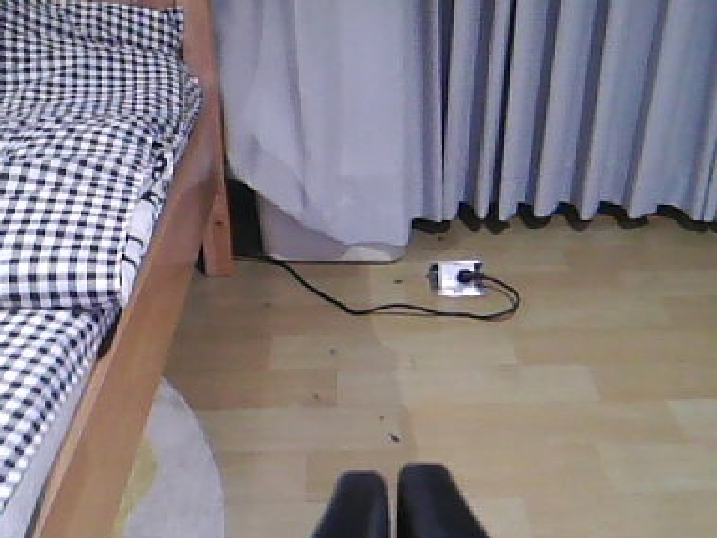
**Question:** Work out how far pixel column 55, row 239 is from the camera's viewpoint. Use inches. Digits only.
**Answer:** 41.9

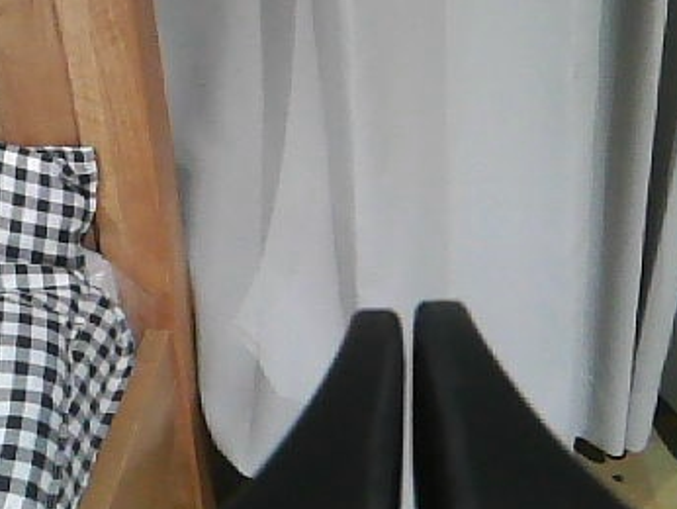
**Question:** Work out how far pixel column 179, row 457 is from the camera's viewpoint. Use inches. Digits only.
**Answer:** 40.9

